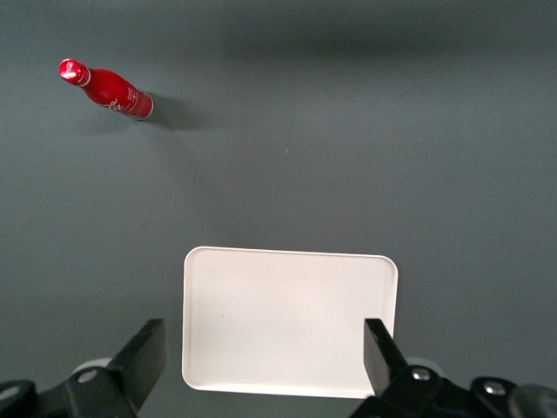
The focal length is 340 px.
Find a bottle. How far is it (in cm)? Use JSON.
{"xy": [105, 87], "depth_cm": 44.6}
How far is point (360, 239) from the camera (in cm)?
59.6
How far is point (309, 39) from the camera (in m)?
0.576
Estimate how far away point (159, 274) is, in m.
0.599
